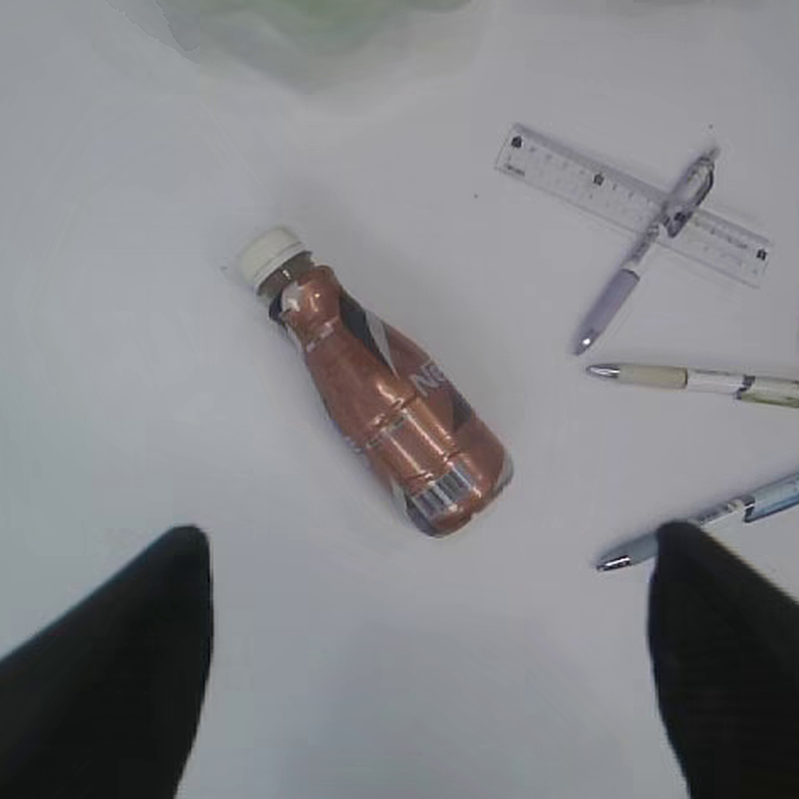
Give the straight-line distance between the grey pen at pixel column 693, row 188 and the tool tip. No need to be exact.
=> 41 cm
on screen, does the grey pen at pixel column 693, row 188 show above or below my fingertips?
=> above
